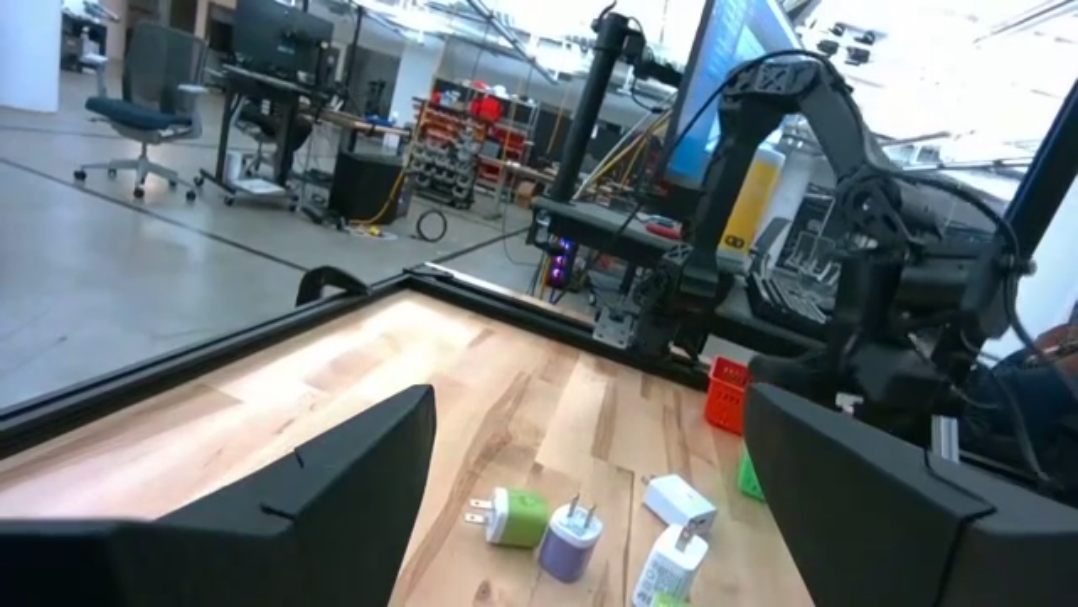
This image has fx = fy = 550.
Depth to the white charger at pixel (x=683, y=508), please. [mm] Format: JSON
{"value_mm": 418}

